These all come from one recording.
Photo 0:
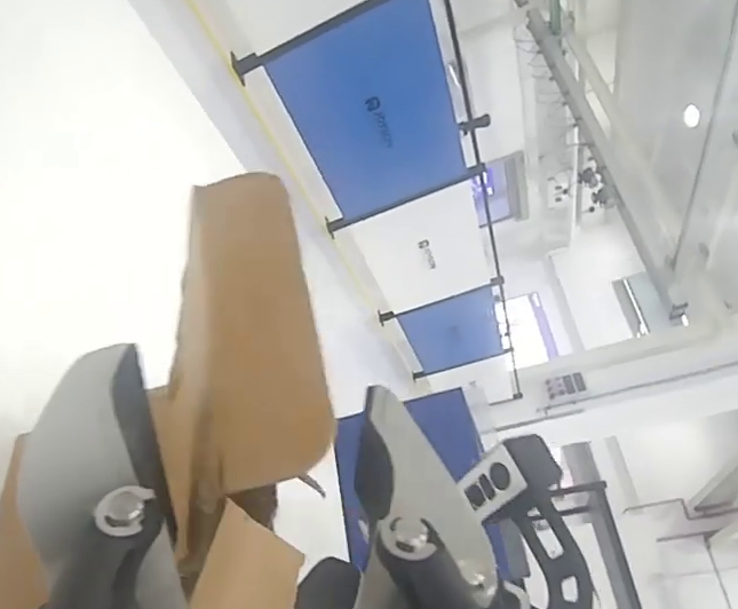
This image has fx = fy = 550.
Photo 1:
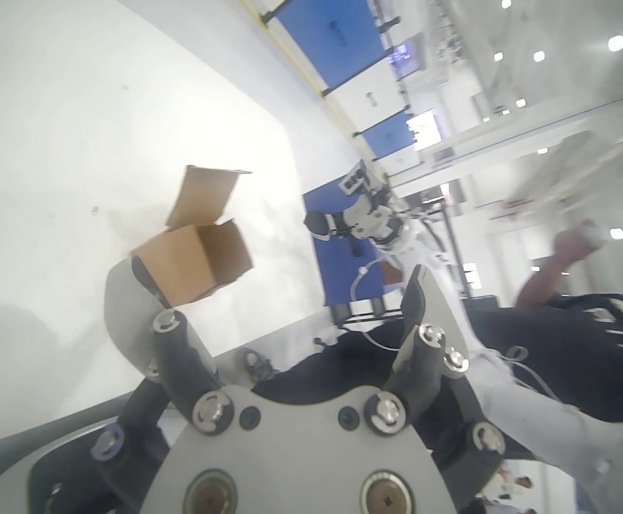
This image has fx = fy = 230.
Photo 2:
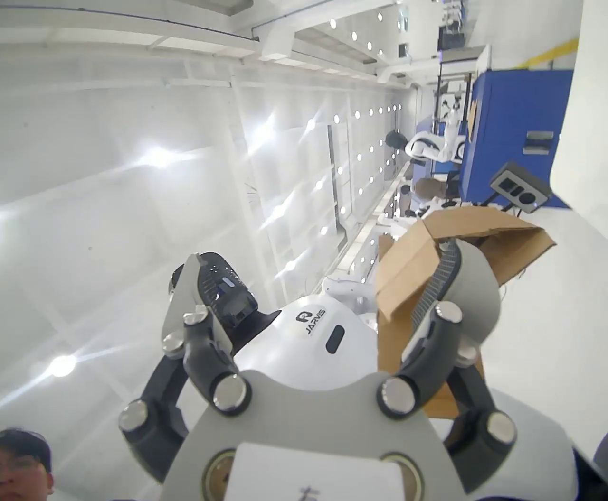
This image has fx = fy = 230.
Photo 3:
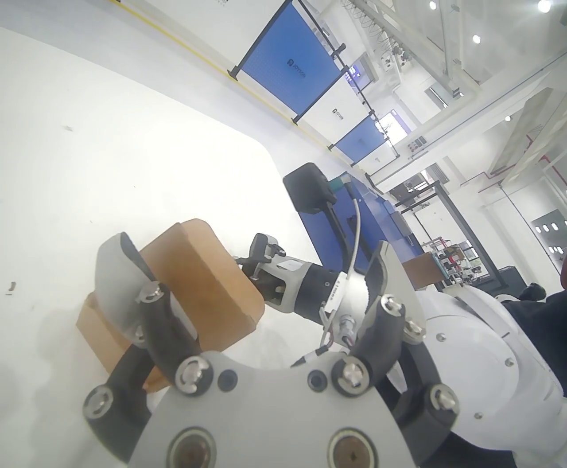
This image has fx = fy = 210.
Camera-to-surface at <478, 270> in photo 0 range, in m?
4.9 m
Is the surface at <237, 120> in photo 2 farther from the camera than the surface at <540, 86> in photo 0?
No
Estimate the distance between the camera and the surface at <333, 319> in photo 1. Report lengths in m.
2.2 m
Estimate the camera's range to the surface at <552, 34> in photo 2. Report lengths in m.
2.1 m
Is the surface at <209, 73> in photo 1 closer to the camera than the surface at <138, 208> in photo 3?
No
